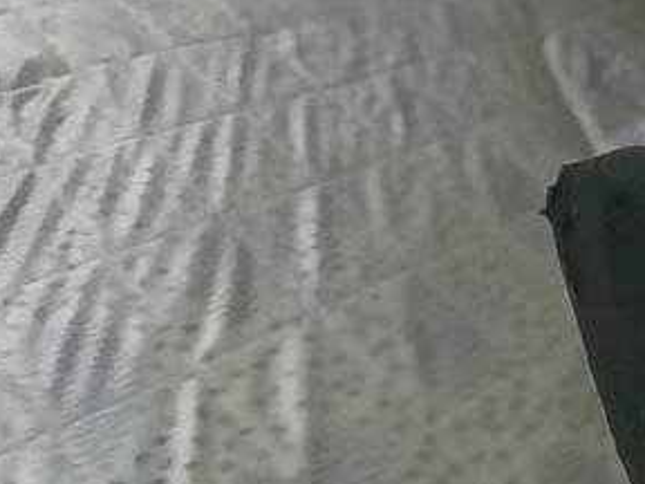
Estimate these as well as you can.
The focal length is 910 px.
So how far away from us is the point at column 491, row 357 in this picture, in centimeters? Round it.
62 cm
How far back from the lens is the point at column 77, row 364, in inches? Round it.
20 in
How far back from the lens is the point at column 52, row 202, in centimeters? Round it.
59 cm
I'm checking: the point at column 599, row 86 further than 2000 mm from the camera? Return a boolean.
false
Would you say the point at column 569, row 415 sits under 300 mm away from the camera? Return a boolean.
false
